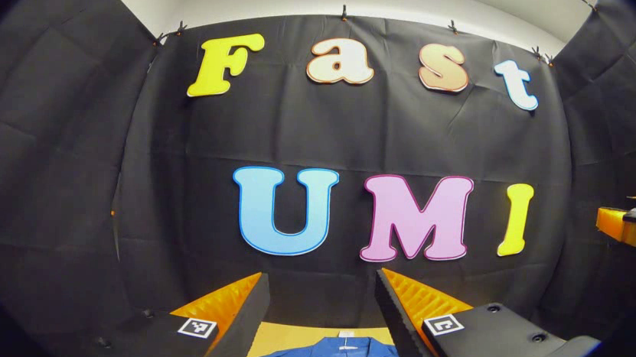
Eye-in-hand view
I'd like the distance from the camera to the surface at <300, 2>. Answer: Depth: 37.8 inches.
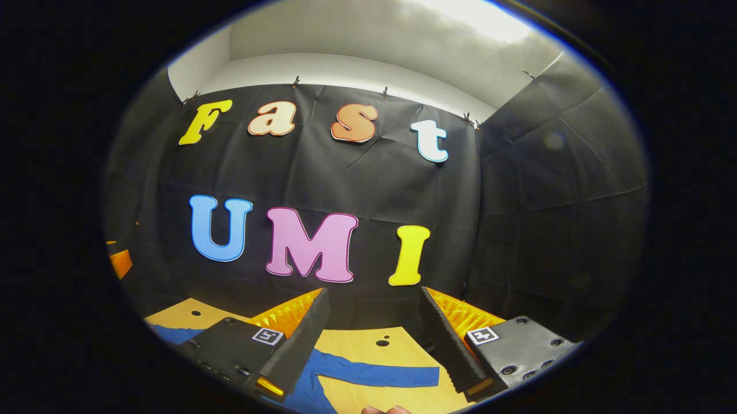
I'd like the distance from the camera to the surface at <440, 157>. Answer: Depth: 33.8 inches.
